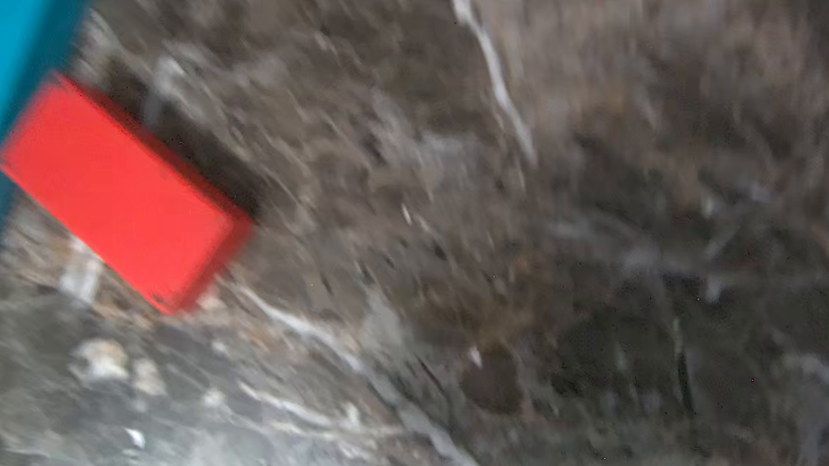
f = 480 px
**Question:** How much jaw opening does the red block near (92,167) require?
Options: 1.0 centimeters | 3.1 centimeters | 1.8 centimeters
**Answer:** 3.1 centimeters

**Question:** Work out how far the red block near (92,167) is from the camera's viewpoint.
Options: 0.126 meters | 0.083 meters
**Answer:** 0.126 meters

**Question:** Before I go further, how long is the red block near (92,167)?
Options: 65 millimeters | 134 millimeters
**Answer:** 65 millimeters

